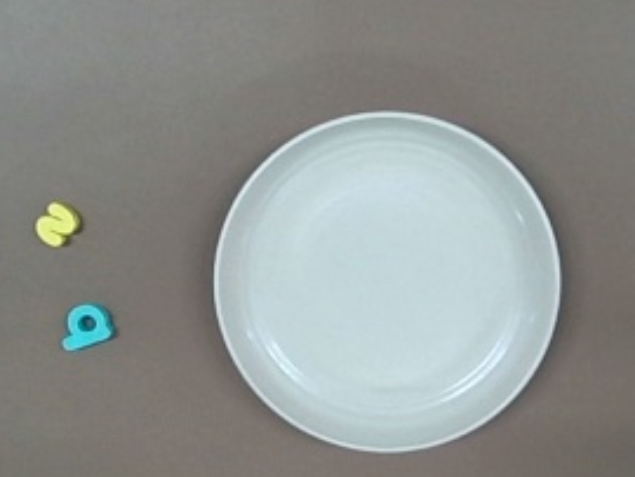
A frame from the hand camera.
the surface at (469, 372) z-depth: 53.9 centimetres.
the surface at (556, 144) observed depth: 52.4 centimetres.
real distance the surface at (469, 372) to the surface at (582, 19): 21.0 centimetres.
camera range to the surface at (262, 168): 51.8 centimetres.
the surface at (490, 341) distance from lens: 53.5 centimetres.
point-to-point distance the surface at (490, 341)–the surface at (262, 168): 16.7 centimetres.
measured depth of the surface at (104, 290): 56.5 centimetres.
